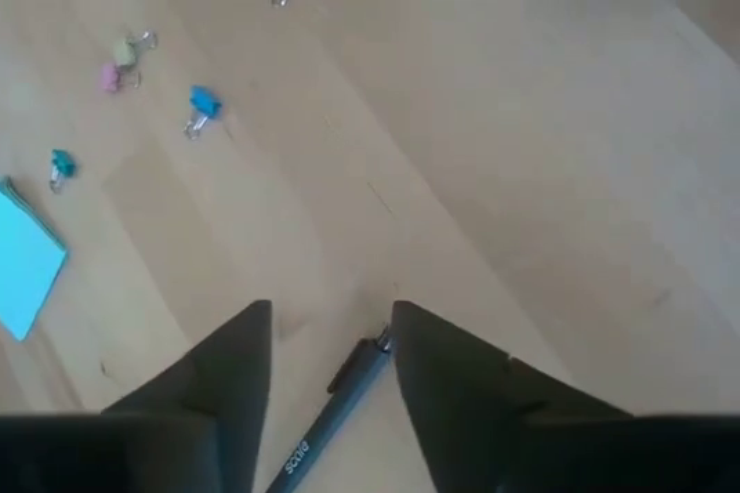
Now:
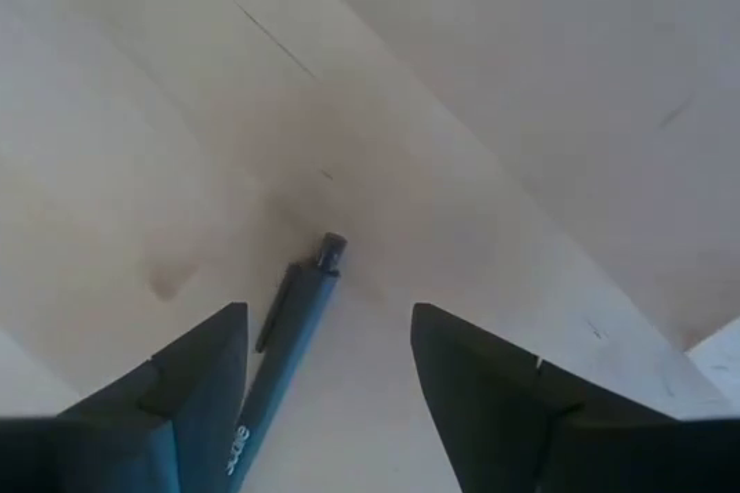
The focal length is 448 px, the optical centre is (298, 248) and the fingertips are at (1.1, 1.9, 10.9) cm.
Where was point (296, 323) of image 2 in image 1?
[355, 379]
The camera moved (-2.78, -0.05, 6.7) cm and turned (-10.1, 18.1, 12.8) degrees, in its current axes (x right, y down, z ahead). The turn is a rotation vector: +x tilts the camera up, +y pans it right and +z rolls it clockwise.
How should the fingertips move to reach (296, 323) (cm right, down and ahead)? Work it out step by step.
Match in image 1: (355, 379)
Lens distortion: small
Without the rotation = (355, 379) rotated by (10.1, -18.1, -12.8) degrees = (232, 297)
Disparity in x = 232 - 296 = -64 px
Pixels from centre = 232 - 298 = -66 px
Depth = (focal length · move right - pixels from centre · move ahead) / disparity = (448 · (-2.78) - (-66) · 6.7) / (-64) = (-1245.44 - (-442.2)) / (-64) = -803.24 / (-64) = 12.6 cm
Right of the camera = (x - centre x) · depth / focal length = (296 - 298) · 12.6 / 448 = -0.1 cm
Down from the camera = (y - centre y) · depth / focal length = (323 - 248) · 12.6 / 448 = 2.1 cm
Offset = (right, down, depth) - fingertips = (-0.1, 2.1, 12.6) - (1.1, 1.9, 10.9) = (-1.2, 0.2, 1.7) cm
Would the fingertips close on that exact spot? maybe
